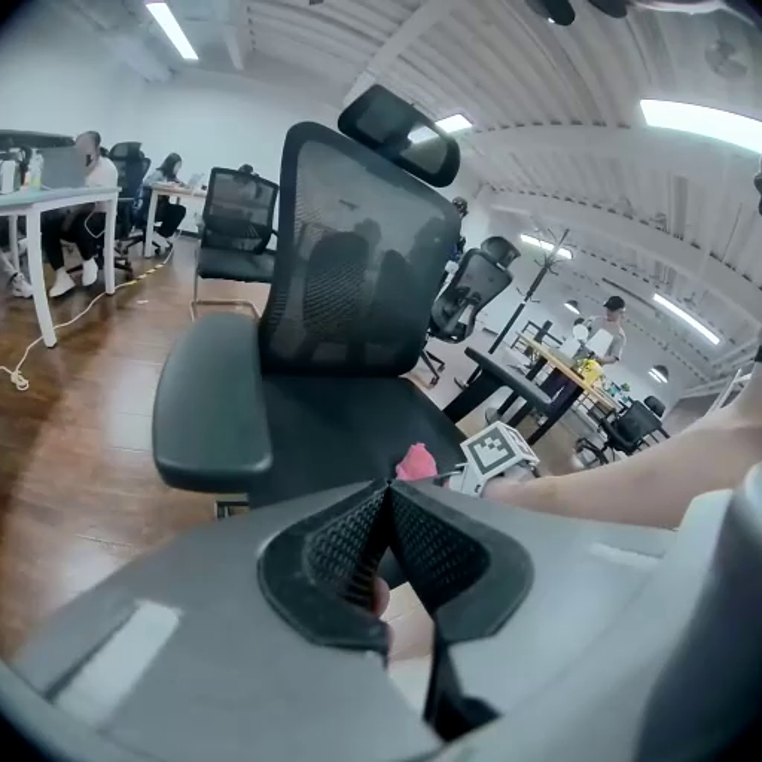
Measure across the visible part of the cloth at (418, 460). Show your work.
Real size ≈ 6.7 cm
Edge pixels: (396, 465), (433, 458)
Size in pixels = √((433 − 396)² + (465 − 458)²) = 38 px
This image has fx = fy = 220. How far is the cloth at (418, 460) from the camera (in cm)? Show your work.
Depth = focal length × real size ÷ size in pixels = 220 × 6.7 ÷ 38 = 38.8 cm
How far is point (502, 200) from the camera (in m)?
3.28
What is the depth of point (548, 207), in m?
2.60
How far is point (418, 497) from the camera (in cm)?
9.0
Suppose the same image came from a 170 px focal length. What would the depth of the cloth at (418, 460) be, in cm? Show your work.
Depth = focal length × real size ÷ size in pixels = 170 × 6.7 ÷ 38 = 30.0 cm
